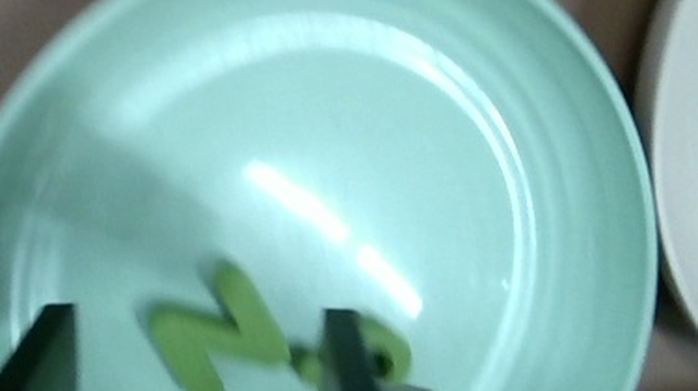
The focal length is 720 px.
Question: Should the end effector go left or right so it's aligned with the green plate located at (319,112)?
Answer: right

